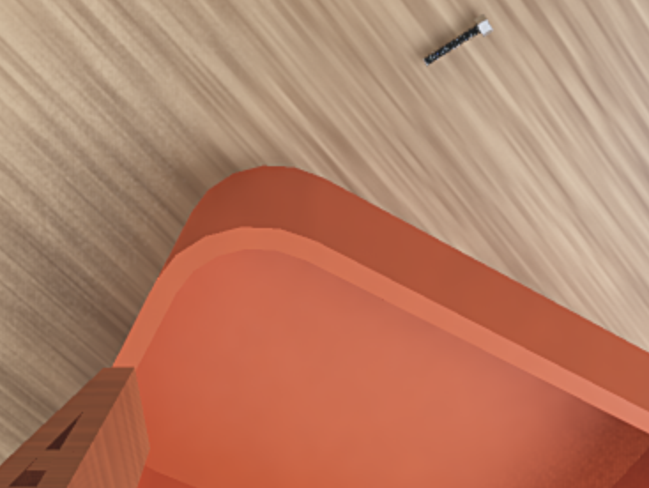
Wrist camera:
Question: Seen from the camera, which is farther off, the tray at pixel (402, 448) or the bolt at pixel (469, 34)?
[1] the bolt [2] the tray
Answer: 2

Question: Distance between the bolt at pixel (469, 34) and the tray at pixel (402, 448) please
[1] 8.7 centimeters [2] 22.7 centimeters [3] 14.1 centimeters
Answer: 3

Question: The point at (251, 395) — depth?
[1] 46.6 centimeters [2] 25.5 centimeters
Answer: 2

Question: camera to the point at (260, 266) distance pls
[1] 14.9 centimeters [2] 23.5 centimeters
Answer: 2

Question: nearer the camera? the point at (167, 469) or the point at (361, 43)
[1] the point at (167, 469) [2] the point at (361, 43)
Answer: 2

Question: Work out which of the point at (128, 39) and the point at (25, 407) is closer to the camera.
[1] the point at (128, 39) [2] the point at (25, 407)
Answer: 1

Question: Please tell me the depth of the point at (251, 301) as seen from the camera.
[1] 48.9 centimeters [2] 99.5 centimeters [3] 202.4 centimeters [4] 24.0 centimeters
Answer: 4

